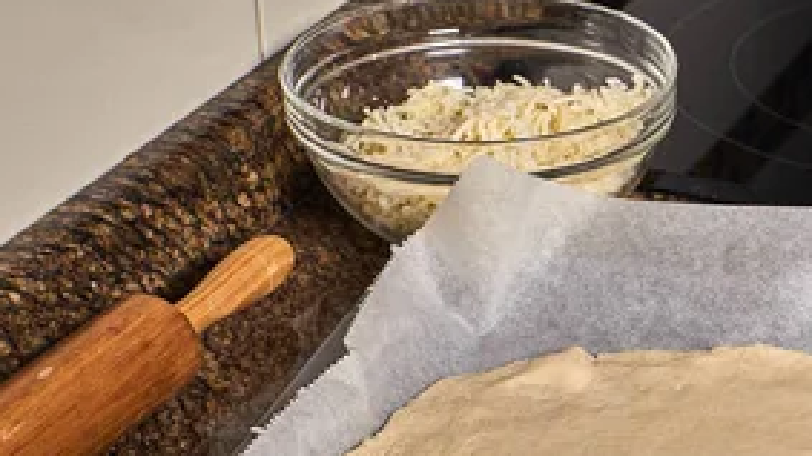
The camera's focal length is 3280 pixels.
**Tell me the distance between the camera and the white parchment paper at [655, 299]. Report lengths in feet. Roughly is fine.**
4

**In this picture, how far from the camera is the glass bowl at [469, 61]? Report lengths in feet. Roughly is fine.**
4

